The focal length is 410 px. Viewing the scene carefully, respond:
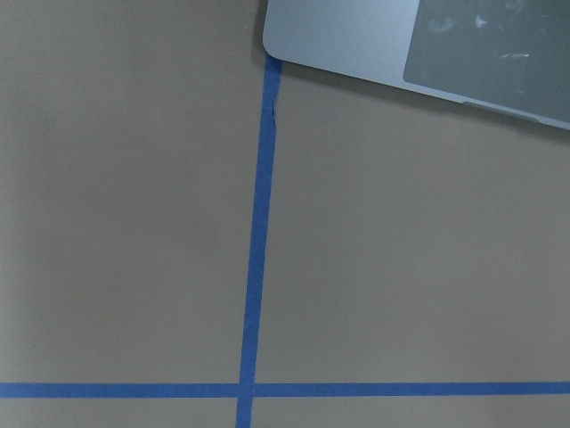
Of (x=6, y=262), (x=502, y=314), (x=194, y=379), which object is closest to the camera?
(x=6, y=262)

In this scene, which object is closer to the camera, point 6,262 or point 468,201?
point 6,262

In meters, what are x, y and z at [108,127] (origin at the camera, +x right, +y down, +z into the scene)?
(-0.100, -0.050, 0.234)

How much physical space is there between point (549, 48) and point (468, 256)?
0.144 metres

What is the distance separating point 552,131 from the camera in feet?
0.916

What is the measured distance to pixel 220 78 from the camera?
0.783 feet

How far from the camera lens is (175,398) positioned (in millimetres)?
264

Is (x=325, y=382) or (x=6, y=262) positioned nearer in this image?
(x=6, y=262)

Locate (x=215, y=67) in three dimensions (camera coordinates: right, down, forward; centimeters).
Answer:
(-4.0, -8.5, 23.7)

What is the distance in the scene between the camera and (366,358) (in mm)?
282

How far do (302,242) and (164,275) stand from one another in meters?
0.087

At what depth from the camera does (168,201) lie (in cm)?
24.6

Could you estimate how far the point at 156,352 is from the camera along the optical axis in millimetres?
258

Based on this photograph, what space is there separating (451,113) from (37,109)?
0.807 ft

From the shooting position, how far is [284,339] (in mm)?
270

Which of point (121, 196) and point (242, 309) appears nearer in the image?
point (121, 196)

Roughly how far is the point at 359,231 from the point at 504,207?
4.10 inches

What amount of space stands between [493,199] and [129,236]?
0.238 m

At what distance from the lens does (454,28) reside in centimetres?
25.4

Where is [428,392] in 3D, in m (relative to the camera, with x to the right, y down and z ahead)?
(0.102, 0.125, 0.293)

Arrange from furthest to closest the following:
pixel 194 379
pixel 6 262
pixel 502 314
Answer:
pixel 502 314, pixel 194 379, pixel 6 262

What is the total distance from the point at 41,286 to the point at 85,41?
0.141 meters

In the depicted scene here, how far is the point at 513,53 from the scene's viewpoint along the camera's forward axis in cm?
26.2
